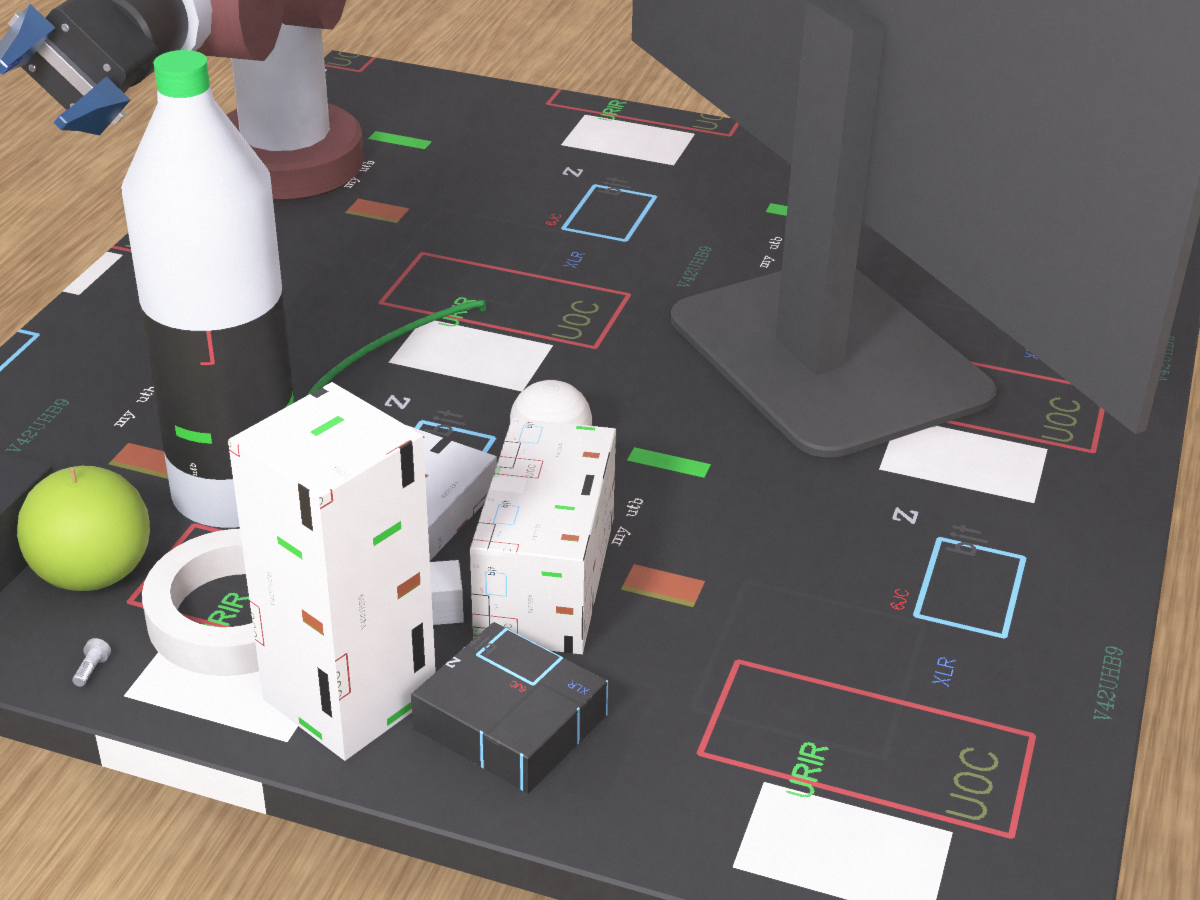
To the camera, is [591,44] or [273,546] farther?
[591,44]

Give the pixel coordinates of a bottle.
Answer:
(205, 285)

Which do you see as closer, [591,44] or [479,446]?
[479,446]

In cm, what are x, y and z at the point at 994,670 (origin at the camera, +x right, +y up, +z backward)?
(23.9, -13.4, -108.4)

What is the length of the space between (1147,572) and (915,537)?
0.150m

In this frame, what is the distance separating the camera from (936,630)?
1112 millimetres

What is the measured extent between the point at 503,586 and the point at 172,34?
1.430 feet

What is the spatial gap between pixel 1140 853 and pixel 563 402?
1.014 m

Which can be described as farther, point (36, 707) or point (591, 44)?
point (591, 44)

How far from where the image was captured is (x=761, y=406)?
1287 mm

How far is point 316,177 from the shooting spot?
1.521 m

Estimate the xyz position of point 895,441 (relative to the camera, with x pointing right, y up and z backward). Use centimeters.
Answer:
(21.0, 0.6, -126.9)

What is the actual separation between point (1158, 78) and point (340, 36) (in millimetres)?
2725

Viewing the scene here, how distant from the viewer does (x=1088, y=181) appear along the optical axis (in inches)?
40.61

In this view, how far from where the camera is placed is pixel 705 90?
1.398 metres

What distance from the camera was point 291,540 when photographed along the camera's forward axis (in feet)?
3.085

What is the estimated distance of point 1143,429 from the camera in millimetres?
1057

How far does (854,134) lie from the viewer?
1202 mm

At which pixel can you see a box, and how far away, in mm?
[510, 706], 1012 mm
